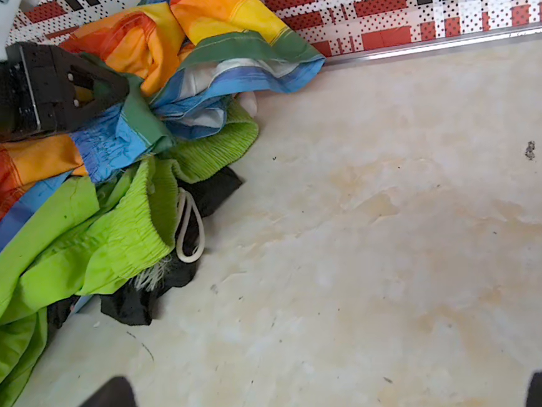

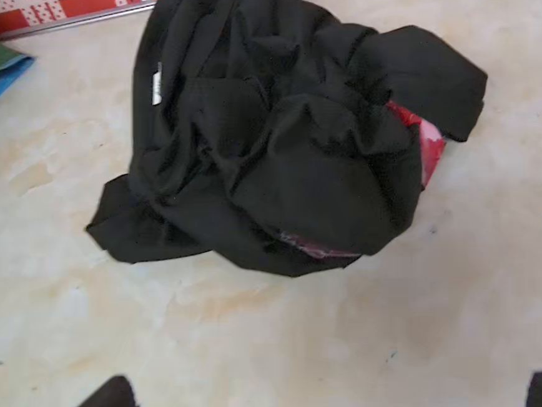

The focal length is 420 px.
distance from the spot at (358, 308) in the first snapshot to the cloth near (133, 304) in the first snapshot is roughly 20.3 cm
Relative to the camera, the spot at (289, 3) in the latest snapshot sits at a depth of 28.3 cm.
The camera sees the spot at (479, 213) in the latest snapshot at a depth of 25.7 cm.
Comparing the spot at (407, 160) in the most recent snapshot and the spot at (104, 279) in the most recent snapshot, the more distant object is the spot at (104, 279) in the most recent snapshot.
